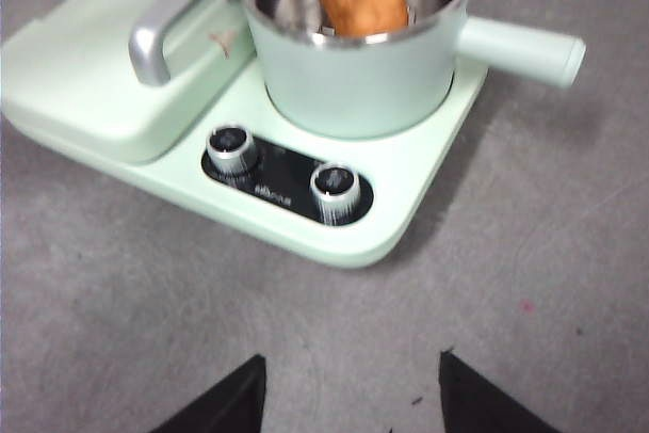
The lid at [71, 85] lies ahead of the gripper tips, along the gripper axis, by 0.28 meters.
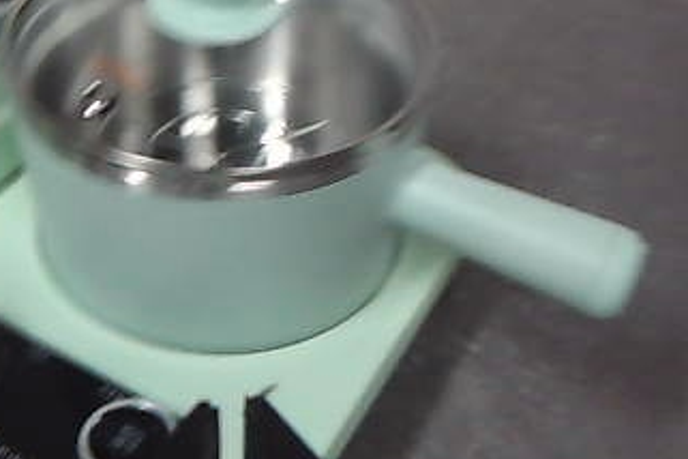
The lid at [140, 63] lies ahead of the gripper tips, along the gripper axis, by 0.29 meters.
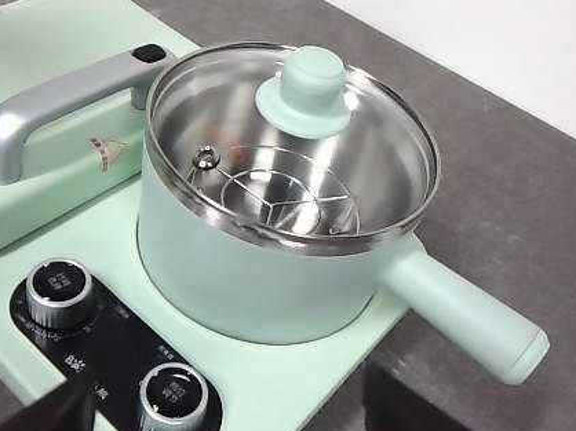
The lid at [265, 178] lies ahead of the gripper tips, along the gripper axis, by 0.27 meters.
